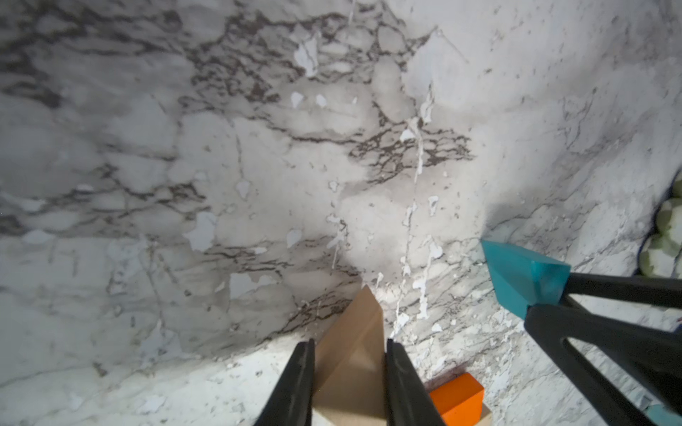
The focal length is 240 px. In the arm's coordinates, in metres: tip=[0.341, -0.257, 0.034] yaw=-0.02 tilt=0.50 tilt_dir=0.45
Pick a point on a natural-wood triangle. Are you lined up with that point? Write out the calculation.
Natural-wood triangle: pixel (354, 342)
Going straight down, the gripper lands at: (344, 352)
Offset right in the image ≈ -0.001 m
Offset up in the image ≈ 0.013 m
Image right, in the arm's axes = (cos(yaw), sin(yaw)) = (cos(-0.02), sin(-0.02)) = (1.000, -0.020)
Image up, in the arm's axes = (-sin(yaw), cos(yaw)) = (0.020, 1.000)
Move = offset right · image right + offset up · image up = -0.001 · (1.000, -0.020) + 0.013 · (0.020, 1.000) = (-0.001, 0.013) m
New position = tip + move = (0.341, -0.257) + (-0.001, 0.013) = (0.340, -0.244) m
Distance to move = √((-0.001)² + 0.013²) = 0.013 m
Lined up (within 0.02 m)? 0.013 < 0.02, so yes
